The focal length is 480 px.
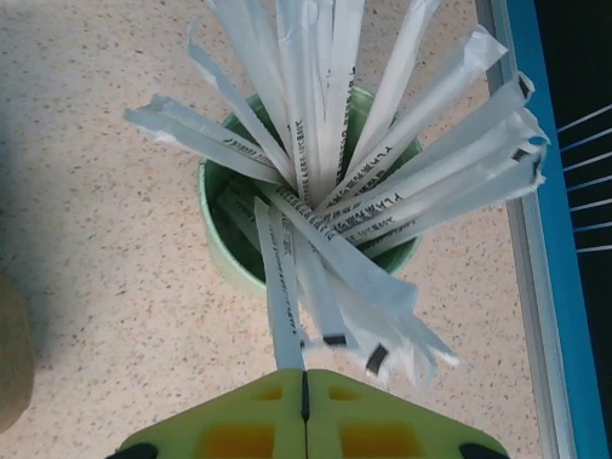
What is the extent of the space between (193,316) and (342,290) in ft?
0.629

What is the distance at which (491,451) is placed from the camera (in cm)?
6.2

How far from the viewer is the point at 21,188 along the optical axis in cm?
33.3

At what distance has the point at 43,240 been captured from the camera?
0.331m

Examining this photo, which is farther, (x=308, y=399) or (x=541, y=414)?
(x=541, y=414)

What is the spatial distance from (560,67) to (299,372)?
0.441 m

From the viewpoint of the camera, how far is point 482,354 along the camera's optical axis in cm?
38.2

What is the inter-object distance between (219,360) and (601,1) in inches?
16.11

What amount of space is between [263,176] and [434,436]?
176 millimetres

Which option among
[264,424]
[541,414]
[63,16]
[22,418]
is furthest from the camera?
[541,414]

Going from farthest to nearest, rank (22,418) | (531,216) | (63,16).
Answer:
1. (531,216)
2. (63,16)
3. (22,418)

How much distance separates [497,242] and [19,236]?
0.368 metres

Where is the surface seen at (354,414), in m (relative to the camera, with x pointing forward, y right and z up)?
(0.072, 0.007, -0.028)

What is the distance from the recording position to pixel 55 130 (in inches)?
13.49

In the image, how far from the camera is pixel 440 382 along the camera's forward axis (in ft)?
1.220

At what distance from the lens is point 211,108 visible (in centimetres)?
36.7

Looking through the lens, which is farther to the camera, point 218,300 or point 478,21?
point 478,21

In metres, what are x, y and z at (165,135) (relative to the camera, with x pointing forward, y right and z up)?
(0.157, -0.047, 0.032)

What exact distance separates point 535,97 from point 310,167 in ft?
0.973

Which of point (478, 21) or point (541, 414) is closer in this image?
point (541, 414)

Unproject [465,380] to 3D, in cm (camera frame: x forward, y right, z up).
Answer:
(37.6, 12.5, -11.9)

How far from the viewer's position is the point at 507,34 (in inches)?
17.60

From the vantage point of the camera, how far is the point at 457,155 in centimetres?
18.0
